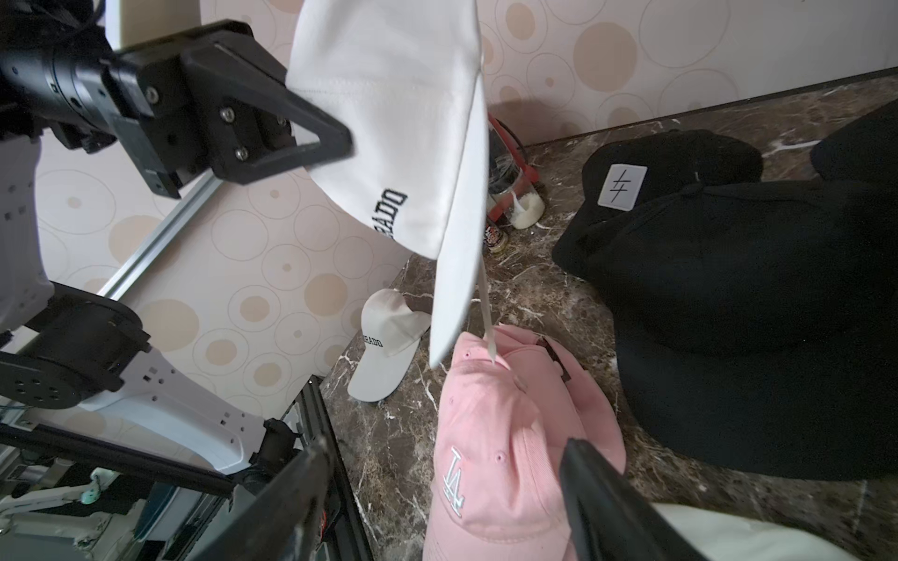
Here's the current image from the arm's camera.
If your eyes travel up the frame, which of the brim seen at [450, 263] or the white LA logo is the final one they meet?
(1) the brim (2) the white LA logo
1
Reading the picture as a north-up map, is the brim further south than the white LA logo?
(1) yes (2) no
2
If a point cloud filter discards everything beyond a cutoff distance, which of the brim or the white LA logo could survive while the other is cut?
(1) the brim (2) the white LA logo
1
